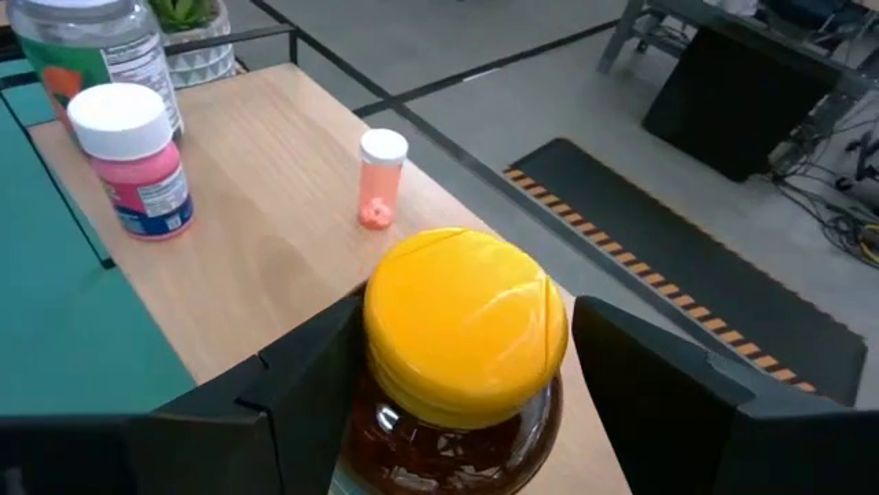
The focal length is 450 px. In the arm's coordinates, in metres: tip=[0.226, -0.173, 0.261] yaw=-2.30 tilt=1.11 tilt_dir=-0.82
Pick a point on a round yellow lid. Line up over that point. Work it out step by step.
Round yellow lid: at (466, 319)
Going straight down, the gripper lands at: (479, 322)
Error right in the picture ≈ -0.008 m
Error up in the picture ≈ -0.011 m
Picture right, in the arm's axes = (cos(yaw), sin(yaw)) = (cos(-2.30), sin(-2.30)) = (-0.666, -0.746)
Picture up, in the arm's axes = (-sin(yaw), cos(yaw)) = (0.746, -0.666)
Move = error right * picture right + error up * picture up = -0.008 * (-0.666, -0.746) + (-0.011) * (0.746, -0.666) = (-0.003, 0.013) m
Goal = tip + move = (0.226, -0.173) + (-0.003, 0.013) = (0.223, -0.160) m
Distance to move = sqrt((-0.003)^2 + 0.013^2) = 0.013 m
Lined up before moving (within 0.02 m)? 0.013 < 0.02, so yes
